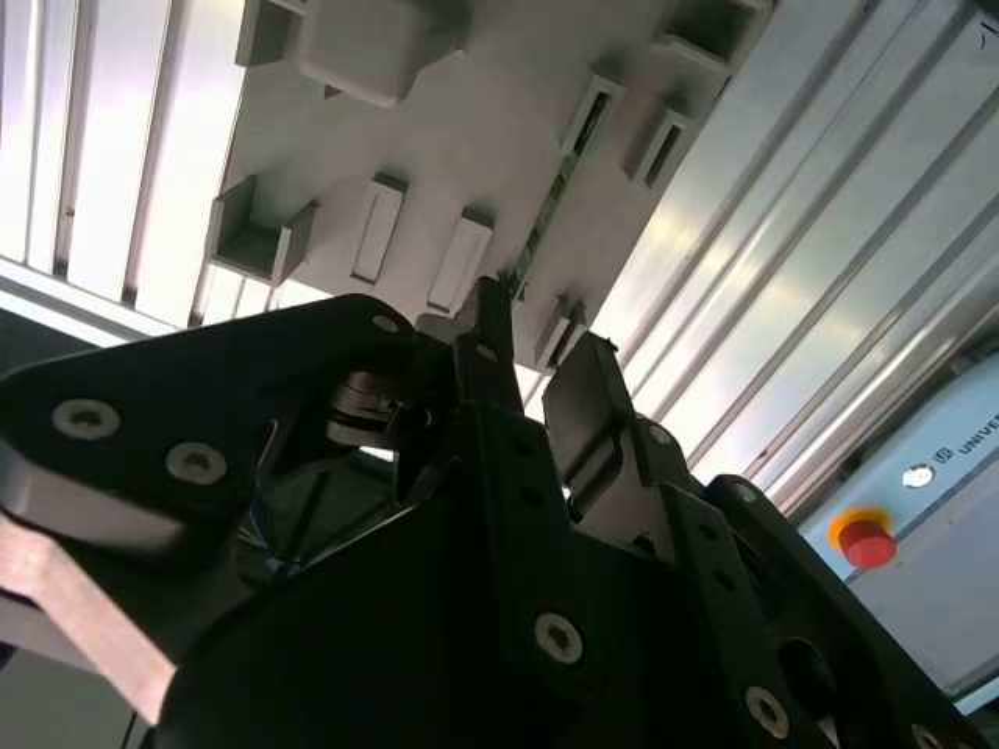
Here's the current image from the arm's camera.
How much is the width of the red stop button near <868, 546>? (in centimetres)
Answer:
2.7 centimetres
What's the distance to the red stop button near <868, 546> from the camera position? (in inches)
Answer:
14.2 inches
